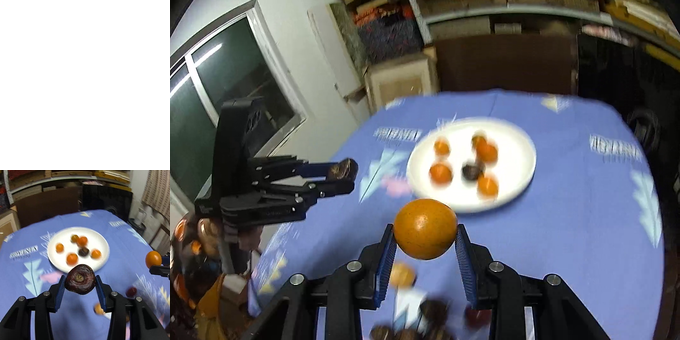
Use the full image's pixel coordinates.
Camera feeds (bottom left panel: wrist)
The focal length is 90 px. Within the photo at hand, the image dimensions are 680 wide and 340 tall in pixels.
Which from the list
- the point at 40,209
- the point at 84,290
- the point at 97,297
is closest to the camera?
the point at 84,290

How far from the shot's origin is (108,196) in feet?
3.260

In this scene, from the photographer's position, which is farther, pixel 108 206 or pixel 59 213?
pixel 108 206

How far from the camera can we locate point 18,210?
70.0 cm

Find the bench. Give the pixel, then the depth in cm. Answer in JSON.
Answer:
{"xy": [16, 290], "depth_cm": 22.7}

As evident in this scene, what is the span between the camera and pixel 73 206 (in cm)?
102.6

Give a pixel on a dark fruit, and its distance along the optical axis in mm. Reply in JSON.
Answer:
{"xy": [80, 279], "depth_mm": 104}

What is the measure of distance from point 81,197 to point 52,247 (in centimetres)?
92.1

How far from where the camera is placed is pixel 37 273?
0.285 meters

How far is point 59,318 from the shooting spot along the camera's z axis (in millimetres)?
200

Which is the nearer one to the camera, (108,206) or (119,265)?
(119,265)

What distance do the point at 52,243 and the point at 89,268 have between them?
28.7 centimetres

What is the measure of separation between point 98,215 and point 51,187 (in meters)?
0.773

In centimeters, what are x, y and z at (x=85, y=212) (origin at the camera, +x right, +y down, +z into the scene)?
(0.7, -32.9, 60.2)

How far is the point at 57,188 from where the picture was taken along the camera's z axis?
80.6cm

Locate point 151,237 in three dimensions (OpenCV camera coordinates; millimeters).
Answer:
(1216, -322, 1187)

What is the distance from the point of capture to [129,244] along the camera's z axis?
411mm

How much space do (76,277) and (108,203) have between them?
132.1cm

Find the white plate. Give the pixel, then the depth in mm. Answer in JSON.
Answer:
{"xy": [99, 237], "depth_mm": 393}

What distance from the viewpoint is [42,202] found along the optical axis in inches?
31.50
